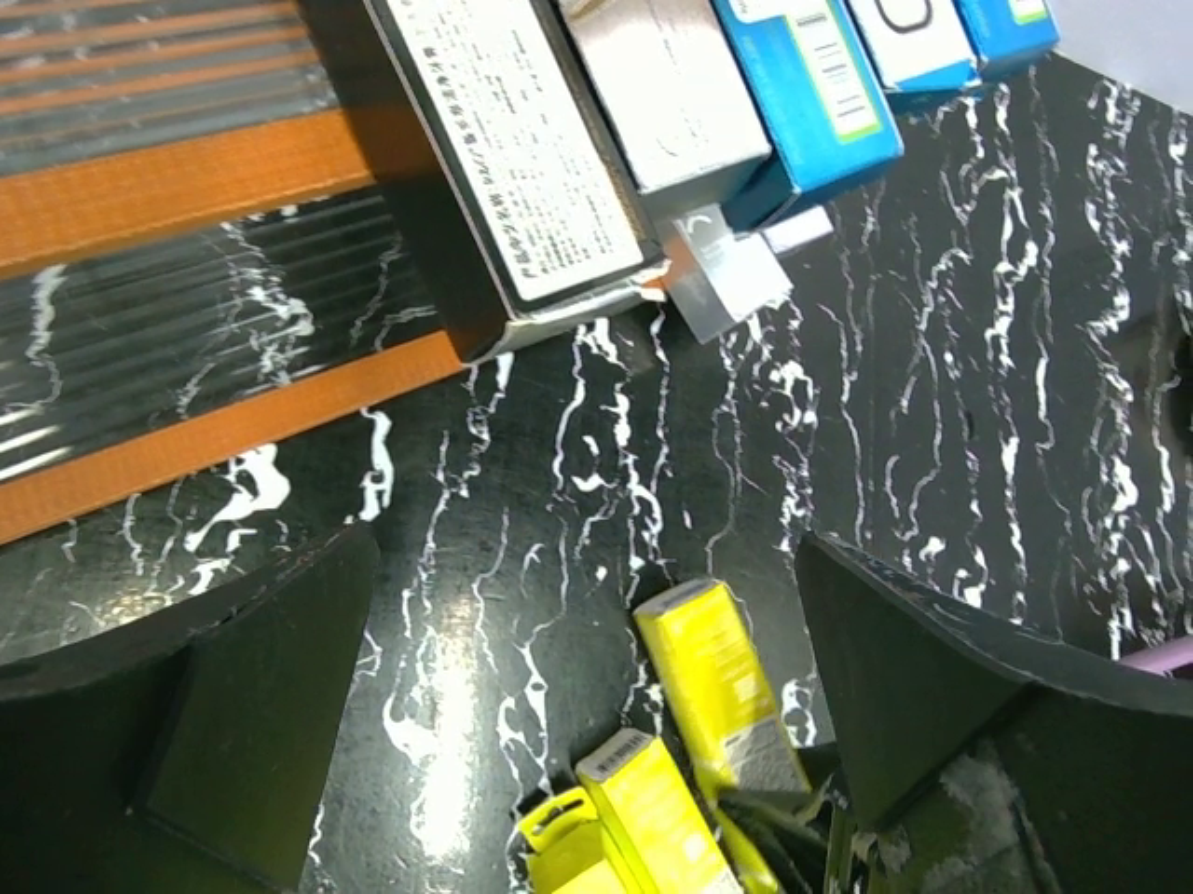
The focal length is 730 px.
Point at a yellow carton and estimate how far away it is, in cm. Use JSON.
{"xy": [630, 781], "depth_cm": 34.1}
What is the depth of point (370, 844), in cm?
32.6
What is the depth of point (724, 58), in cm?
20.6
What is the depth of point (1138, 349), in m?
0.59
